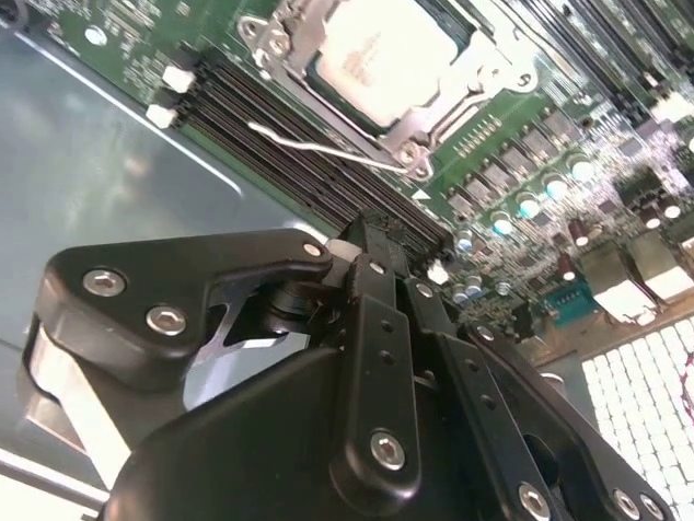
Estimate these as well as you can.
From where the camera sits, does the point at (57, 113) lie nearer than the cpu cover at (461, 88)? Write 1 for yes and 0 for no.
0
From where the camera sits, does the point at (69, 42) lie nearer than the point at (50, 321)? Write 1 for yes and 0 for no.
0
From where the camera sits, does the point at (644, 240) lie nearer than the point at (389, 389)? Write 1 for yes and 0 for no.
0
